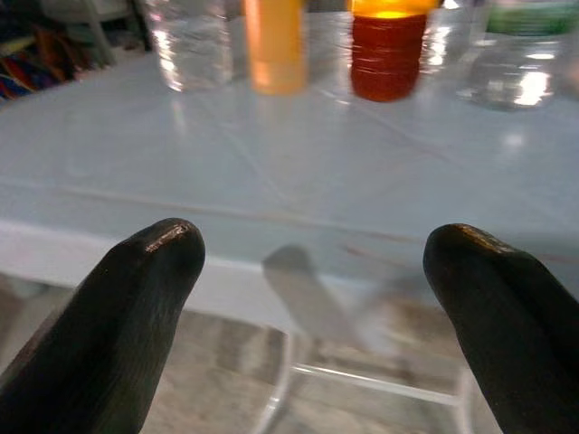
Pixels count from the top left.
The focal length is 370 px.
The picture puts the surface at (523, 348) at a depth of 6.5 cm.
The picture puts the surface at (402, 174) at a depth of 19.8 cm.
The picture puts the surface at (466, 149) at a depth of 21.8 cm.
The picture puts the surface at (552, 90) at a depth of 24.7 cm.
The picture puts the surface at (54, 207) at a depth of 19.5 cm.
